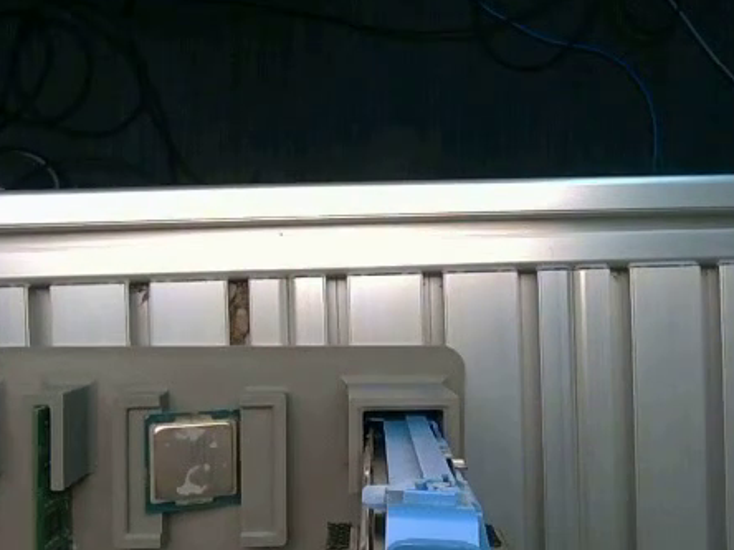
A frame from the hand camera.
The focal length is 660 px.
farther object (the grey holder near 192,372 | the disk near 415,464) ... The grey holder
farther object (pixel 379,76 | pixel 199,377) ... Pixel 379,76
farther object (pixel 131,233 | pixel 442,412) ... Pixel 131,233
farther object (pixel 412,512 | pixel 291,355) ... Pixel 291,355
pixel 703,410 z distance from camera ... 11in
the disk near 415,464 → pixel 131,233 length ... 7in
